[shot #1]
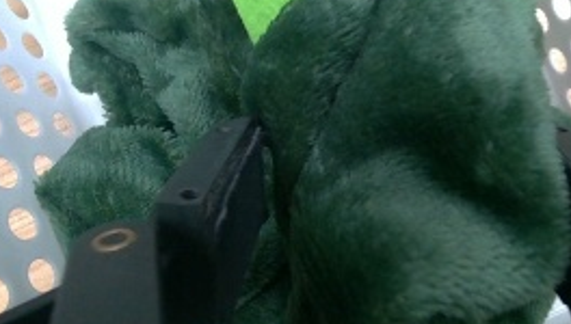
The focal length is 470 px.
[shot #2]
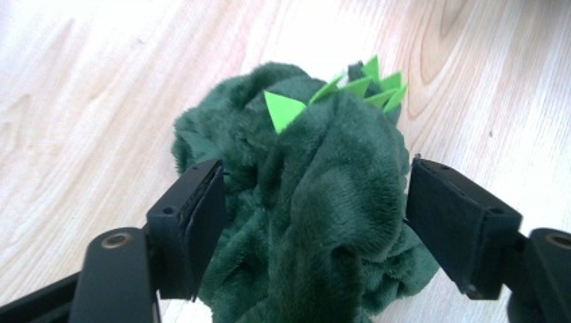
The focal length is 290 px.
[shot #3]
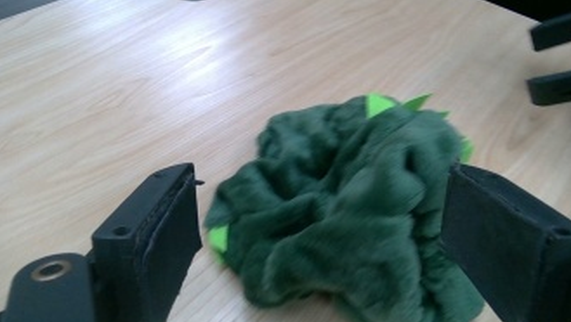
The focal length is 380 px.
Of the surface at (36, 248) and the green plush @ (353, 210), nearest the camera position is the green plush @ (353, 210).
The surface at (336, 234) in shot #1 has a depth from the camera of 7 centimetres.
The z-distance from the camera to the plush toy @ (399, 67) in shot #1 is 8 centimetres.
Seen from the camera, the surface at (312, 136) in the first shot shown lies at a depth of 8 centimetres.
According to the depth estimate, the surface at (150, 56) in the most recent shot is 36 centimetres from the camera.
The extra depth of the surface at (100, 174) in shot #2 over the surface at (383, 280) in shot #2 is 5 centimetres.
